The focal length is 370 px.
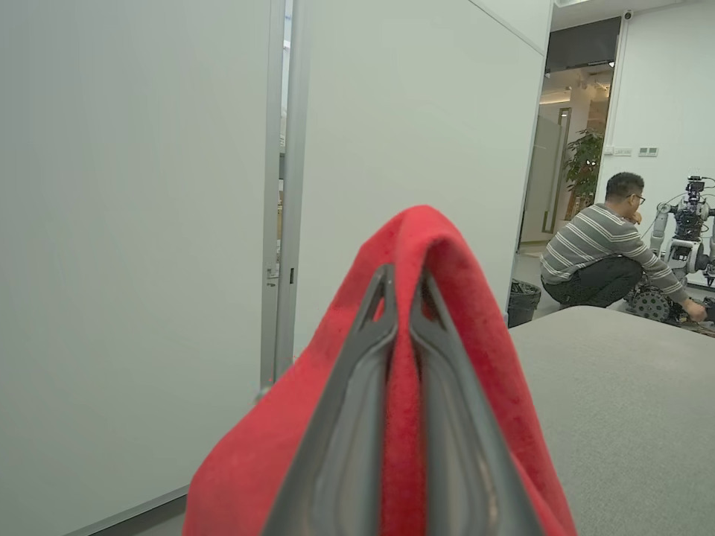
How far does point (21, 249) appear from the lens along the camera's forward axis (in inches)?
20.72

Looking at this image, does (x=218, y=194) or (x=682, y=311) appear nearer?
(x=218, y=194)

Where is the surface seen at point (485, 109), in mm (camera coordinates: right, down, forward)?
(385, -480, 1052)

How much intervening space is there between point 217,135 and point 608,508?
2.538 ft

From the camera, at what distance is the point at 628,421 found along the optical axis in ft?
1.715

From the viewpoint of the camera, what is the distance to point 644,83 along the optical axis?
8.695 ft

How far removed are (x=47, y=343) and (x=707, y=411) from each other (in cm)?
106.5

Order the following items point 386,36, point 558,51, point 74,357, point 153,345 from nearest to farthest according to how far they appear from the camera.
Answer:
point 74,357, point 153,345, point 386,36, point 558,51

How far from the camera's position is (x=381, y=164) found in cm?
87.9

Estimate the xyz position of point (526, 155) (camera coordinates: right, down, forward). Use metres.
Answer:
(0.608, -0.402, 1.245)

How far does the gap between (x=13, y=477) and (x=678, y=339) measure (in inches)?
54.74

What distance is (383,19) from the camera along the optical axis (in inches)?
30.92

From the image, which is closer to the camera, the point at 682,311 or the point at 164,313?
the point at 164,313

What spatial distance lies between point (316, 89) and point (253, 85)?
132 millimetres

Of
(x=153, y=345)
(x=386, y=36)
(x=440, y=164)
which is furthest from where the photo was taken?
(x=440, y=164)

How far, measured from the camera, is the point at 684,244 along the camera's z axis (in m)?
1.958

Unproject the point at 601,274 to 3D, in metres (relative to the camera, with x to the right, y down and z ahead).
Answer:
(1.222, 0.033, 1.719)

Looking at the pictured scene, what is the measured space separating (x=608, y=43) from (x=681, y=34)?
0.579m

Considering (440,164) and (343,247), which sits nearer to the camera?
(343,247)

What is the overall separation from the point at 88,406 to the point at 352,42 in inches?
32.78

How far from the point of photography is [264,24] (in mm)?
654

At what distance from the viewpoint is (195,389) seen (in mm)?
727

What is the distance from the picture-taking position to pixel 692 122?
2.435 meters
